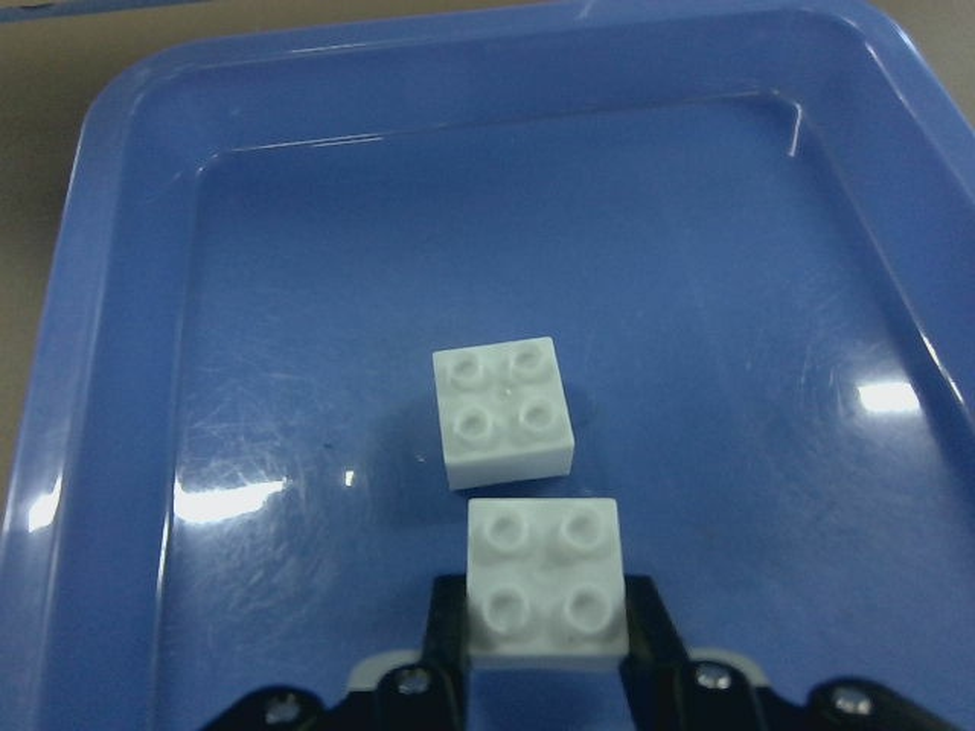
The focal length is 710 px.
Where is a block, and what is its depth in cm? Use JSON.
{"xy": [506, 430], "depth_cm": 17.3}
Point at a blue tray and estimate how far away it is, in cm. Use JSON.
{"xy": [709, 194], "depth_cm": 23.8}
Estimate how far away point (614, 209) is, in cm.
23.5
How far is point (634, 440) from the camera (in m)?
0.193
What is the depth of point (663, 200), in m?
0.237
